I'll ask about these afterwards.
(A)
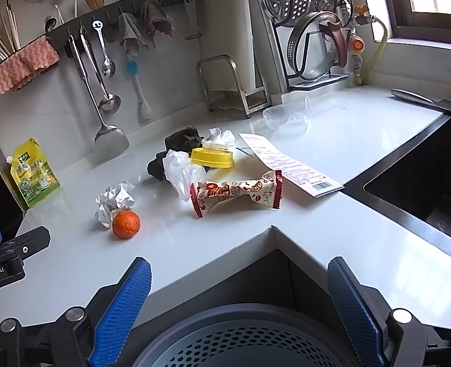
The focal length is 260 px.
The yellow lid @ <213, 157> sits 39.2 cm from the camera.
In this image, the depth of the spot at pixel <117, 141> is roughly 66.9 cm.
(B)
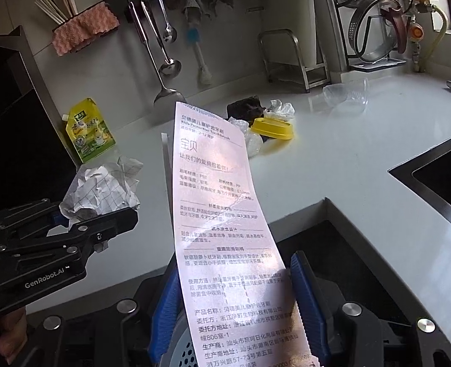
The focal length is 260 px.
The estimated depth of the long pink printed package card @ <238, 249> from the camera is 12.0 cm.
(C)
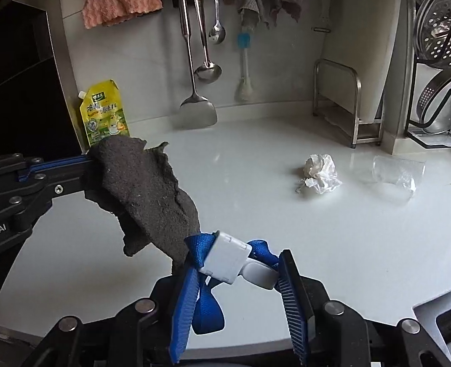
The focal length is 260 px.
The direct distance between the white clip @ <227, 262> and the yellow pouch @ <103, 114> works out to 68.4 cm.
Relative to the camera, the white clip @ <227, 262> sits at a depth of 10.6 cm.
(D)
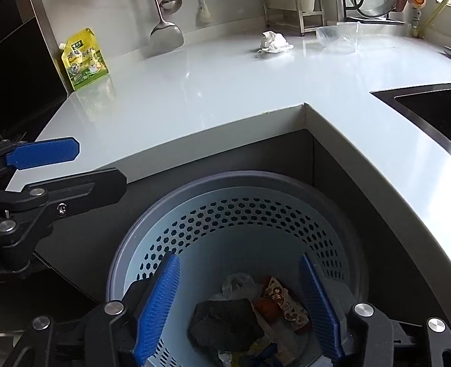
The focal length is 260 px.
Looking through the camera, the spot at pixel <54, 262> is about 38.5 cm away.
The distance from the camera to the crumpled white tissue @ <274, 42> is 45.8 cm.
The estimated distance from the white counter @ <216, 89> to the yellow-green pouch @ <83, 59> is 57.3 cm.
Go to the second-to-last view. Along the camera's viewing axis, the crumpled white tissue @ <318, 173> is 40.3 cm out.
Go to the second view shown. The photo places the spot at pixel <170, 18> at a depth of 61.8 cm.
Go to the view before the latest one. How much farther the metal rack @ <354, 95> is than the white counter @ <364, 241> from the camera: 15.9 cm.
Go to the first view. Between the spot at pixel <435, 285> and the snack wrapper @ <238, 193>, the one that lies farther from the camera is the snack wrapper @ <238, 193>.
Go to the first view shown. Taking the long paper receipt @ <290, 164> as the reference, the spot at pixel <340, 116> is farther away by 13.6 cm.
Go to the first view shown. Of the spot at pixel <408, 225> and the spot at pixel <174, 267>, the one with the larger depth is the spot at pixel <174, 267>.
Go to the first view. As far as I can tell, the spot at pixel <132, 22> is 55.6 cm from the camera.
